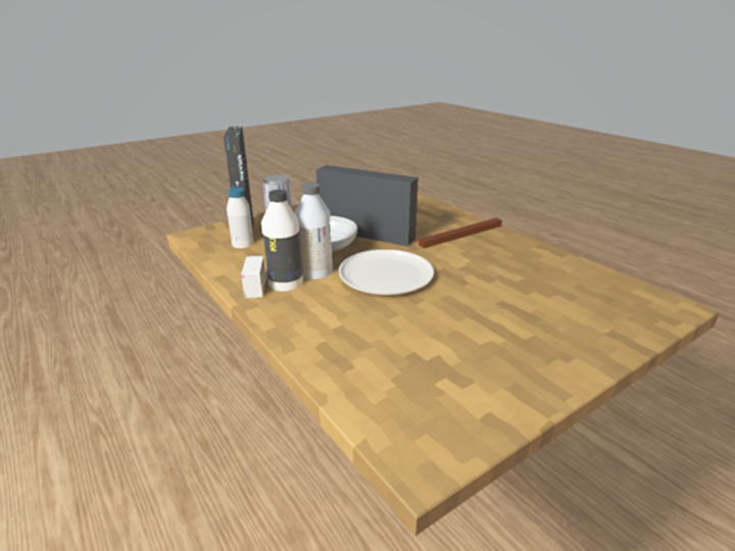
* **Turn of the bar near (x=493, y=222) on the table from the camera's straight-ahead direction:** 58 degrees
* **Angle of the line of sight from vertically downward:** 62 degrees
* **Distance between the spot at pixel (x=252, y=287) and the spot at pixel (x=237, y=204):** 22.8 cm
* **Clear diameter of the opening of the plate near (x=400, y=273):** 16.6 cm
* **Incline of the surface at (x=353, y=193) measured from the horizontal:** 90 degrees
